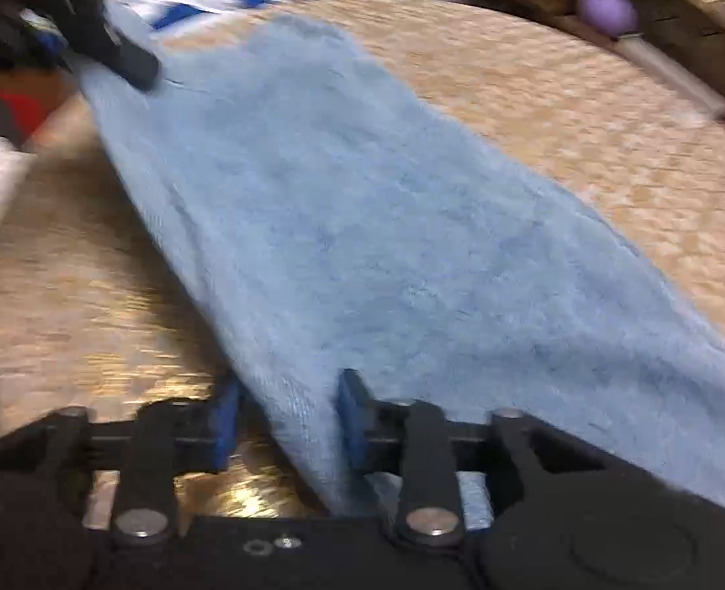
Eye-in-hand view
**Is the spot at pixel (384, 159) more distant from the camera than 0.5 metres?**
no

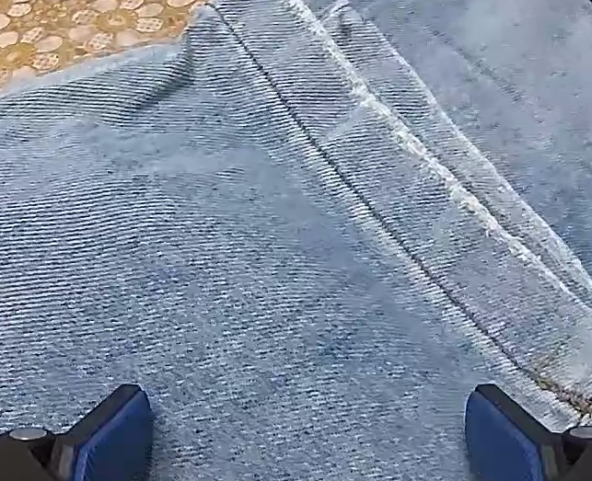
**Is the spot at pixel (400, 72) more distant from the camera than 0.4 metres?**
no

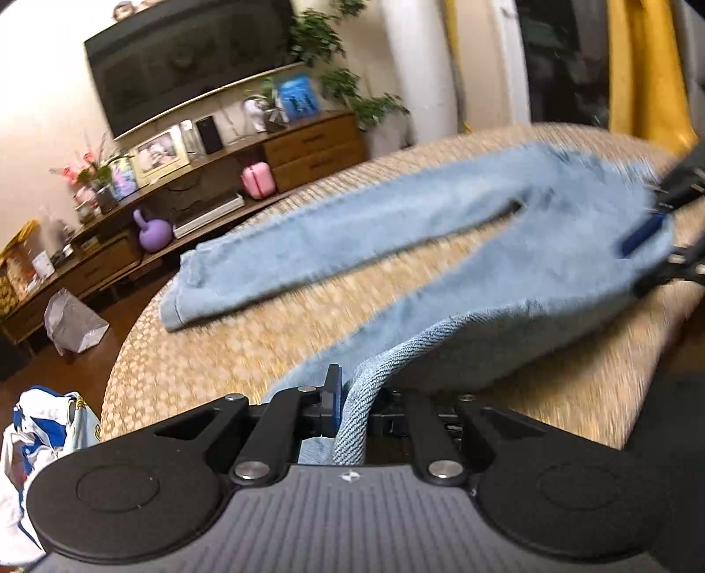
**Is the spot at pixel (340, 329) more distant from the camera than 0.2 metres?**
yes

